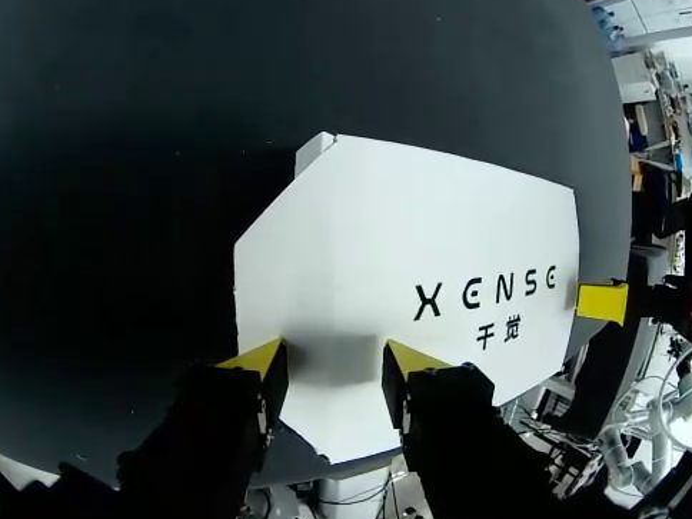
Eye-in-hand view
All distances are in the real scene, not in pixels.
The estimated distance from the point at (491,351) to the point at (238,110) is 7 in.
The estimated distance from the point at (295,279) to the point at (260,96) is 3 in.
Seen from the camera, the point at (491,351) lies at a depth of 6 in.
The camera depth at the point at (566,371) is 53 in.
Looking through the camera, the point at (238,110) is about 5 in away.
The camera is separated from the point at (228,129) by 5 in.
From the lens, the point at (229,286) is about 5 in away.
